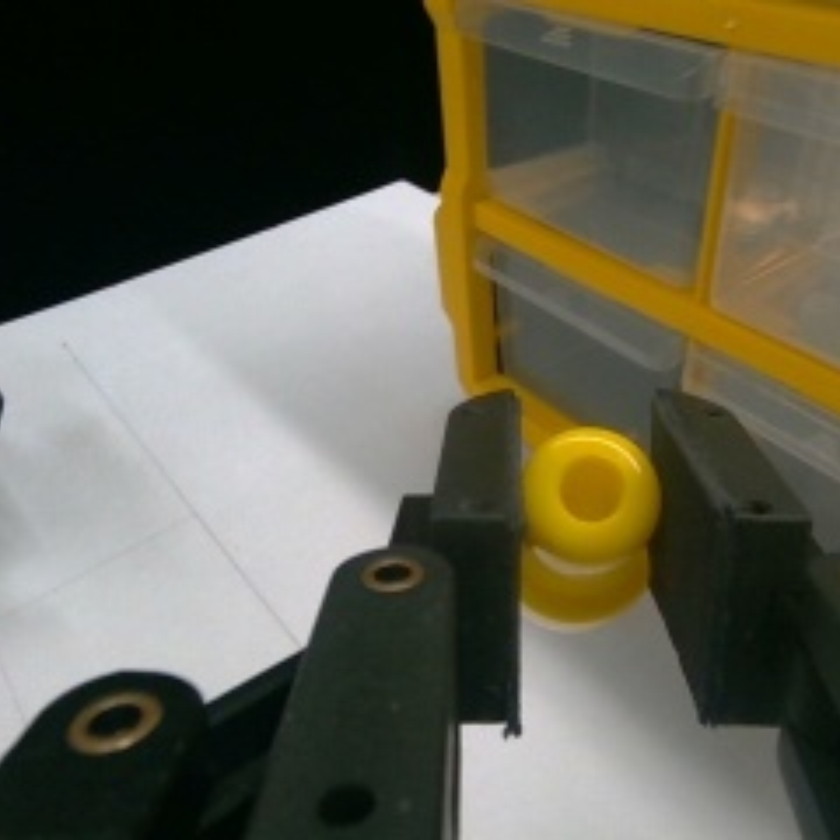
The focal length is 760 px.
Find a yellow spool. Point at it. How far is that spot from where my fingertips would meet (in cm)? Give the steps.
Where the fingertips would meet: at (577, 463), depth ≈ 11.2 cm
Yellow spool: at (593, 495), depth ≈ 9.8 cm
Ahead = object depth − fingertip depth = 9.8 − 11.2 = -1.4 cm
Right of the fingertips ≈ 0.1 cm
Down from the fingertips ≈ 0.3 cm
Straight-line distance = √(ahead² + right² + down²) = √((-1.4)² + 0.1² + 0.3²) = 1.4 cm
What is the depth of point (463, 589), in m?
0.077
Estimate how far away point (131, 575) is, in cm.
32.9
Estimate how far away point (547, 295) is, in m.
0.315
